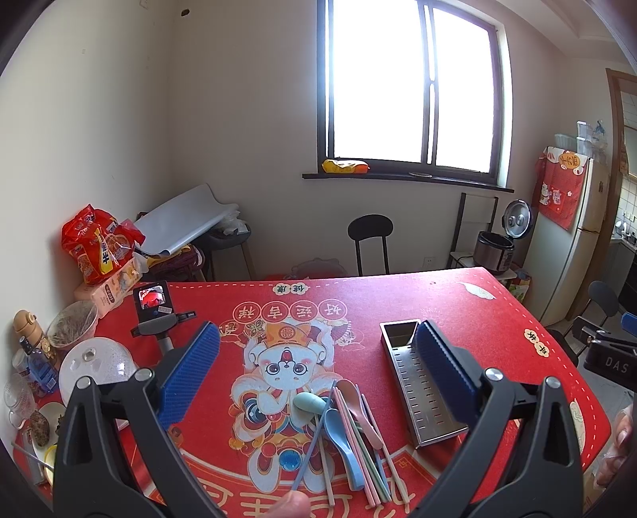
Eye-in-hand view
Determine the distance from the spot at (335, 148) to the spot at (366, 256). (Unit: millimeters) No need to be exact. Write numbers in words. Six hundred ninety-three millimetres.
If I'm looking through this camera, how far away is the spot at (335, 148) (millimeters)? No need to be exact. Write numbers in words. One thousand three hundred fifty-seven millimetres.
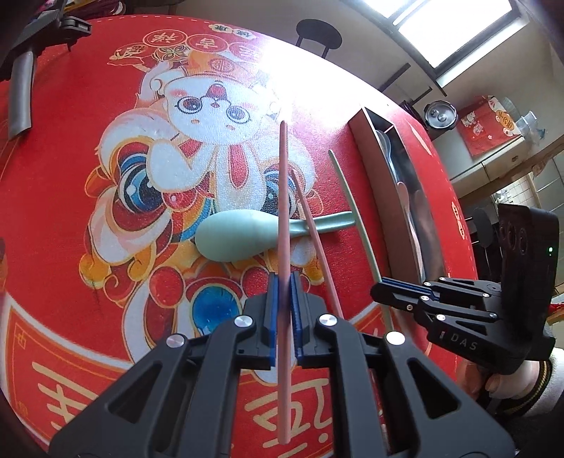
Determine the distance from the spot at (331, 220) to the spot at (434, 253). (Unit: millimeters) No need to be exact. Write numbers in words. One hundred eighty-four millimetres.
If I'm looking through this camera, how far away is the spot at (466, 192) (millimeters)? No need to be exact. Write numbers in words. One thousand five hundred twenty-eight millimetres.
